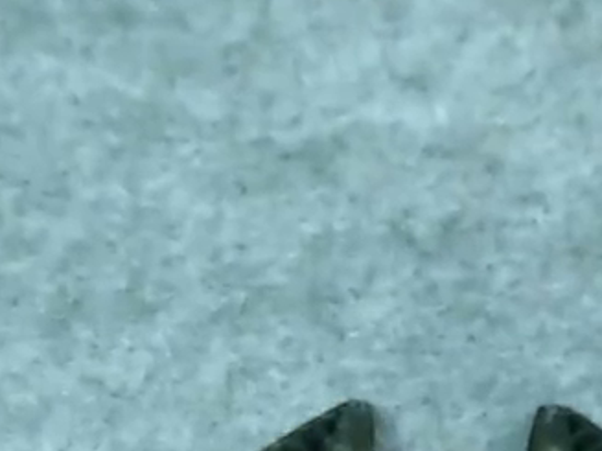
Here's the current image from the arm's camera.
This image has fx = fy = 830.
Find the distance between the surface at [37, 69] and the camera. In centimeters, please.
That's 11 centimeters.
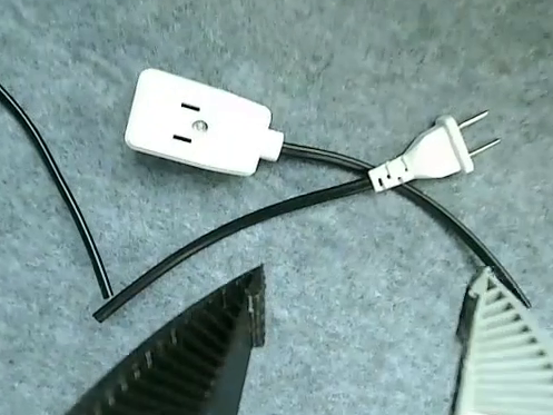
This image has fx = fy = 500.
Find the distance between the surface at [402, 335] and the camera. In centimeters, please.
That's 22 centimeters.
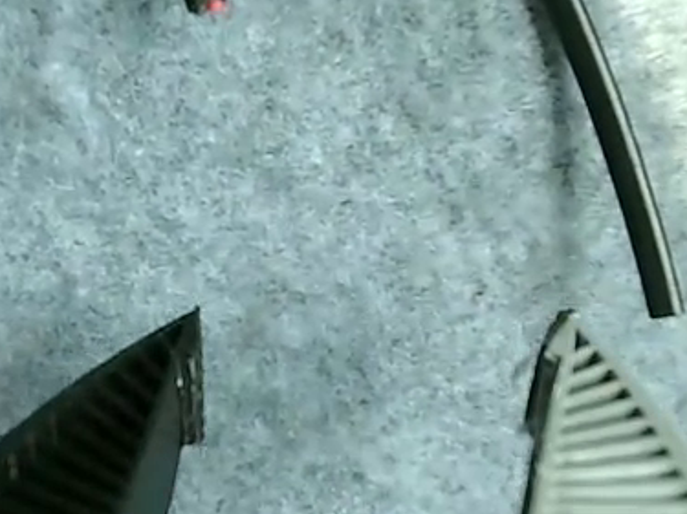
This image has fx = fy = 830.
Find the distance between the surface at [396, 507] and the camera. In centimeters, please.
That's 17 centimeters.
